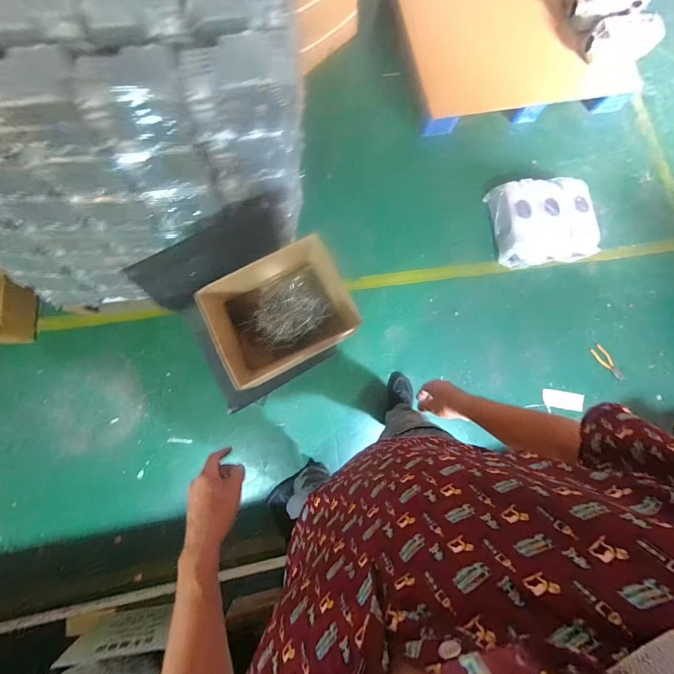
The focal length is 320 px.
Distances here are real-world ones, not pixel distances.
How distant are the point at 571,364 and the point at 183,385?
6.258 ft

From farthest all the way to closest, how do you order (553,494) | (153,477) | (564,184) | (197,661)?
(564,184)
(153,477)
(197,661)
(553,494)

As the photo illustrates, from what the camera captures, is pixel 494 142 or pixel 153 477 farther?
pixel 494 142

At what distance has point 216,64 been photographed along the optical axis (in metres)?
0.595

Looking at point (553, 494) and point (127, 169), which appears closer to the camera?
point (553, 494)

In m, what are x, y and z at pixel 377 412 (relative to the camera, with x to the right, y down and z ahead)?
(0.187, 0.349, 1.468)

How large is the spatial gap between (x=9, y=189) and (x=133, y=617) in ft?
4.763

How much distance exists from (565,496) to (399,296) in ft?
4.540

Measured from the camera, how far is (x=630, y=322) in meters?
1.671

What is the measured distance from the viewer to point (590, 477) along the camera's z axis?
0.244 metres

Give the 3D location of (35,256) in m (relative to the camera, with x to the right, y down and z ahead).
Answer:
(-0.971, -0.258, 1.018)

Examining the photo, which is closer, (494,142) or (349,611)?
(349,611)

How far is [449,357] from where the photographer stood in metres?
1.564

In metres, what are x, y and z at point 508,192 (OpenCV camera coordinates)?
(0.833, -0.702, 1.532)

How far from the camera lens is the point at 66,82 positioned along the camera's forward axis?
574mm

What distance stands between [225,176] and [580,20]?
225.3cm

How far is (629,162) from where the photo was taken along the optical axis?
185.2 cm

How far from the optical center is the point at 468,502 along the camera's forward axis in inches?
9.16

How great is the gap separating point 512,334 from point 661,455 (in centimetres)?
149.7

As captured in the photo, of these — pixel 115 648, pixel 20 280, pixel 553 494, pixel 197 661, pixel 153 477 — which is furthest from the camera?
pixel 153 477

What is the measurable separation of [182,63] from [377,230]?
136.0cm

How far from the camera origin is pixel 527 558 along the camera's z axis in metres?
0.180

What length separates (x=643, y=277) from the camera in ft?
5.454
